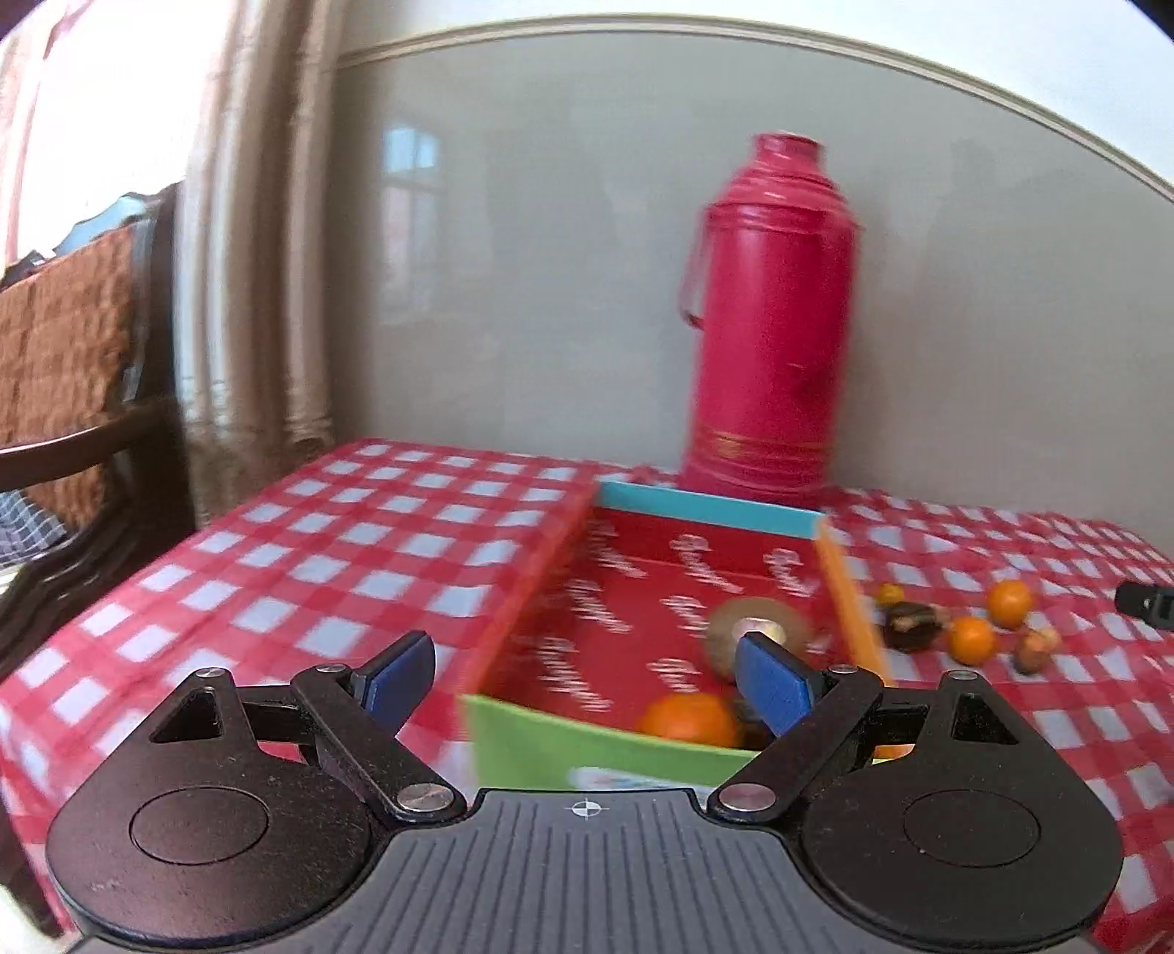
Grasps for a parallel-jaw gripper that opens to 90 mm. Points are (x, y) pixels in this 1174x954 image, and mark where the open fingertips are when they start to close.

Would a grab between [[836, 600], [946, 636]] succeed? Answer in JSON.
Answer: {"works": false, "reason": "blocked"}

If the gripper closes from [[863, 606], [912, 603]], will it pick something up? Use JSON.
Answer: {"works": true}

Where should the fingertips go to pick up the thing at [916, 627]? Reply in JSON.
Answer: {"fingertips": [[873, 586], [927, 658]]}

